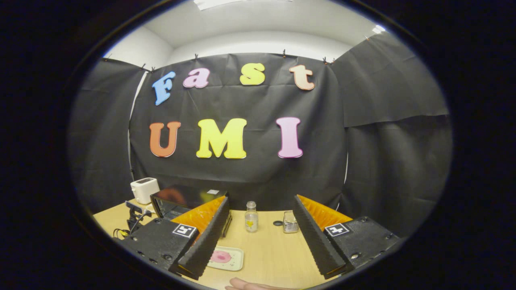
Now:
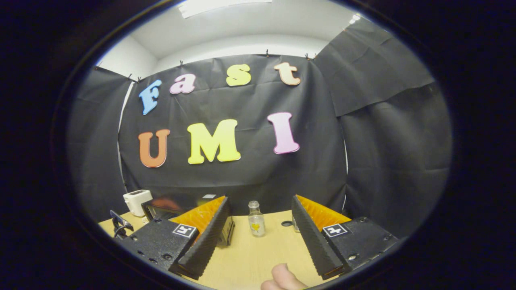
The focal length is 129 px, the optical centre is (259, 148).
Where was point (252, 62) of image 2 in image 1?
[268, 61]
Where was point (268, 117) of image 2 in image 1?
[277, 121]
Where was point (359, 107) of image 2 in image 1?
[368, 122]
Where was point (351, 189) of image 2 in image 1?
[344, 199]
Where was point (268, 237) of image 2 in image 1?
[259, 233]
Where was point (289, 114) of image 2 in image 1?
[298, 120]
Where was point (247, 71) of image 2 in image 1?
[262, 70]
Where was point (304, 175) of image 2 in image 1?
[303, 179]
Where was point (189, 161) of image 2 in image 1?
[197, 154]
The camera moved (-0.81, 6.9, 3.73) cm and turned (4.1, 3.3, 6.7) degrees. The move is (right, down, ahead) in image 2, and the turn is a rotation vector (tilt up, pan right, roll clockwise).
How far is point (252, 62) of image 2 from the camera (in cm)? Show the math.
In image 1: (268, 61)
Lens distortion: too large to triangulate
Depth ≈ 87.5 cm
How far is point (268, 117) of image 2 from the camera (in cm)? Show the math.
In image 1: (277, 121)
Lens distortion: small
Without the rotation = (277, 121) rotated by (-4.1, -3.3, -6.7) degrees = (267, 129)
Shift in y = 129 − 117 = 12 px
Pixels from centre = 129 − 148 = -19 px
Depth = (focal length × move down − pixels from centre × move ahead) ÷ shift = (129 × 6.9 − (-19) × 3.73) ÷ 12 = (890.1 − (-70.87)) ÷ 12 = 960.97 ÷ 12 = 80.1 cm
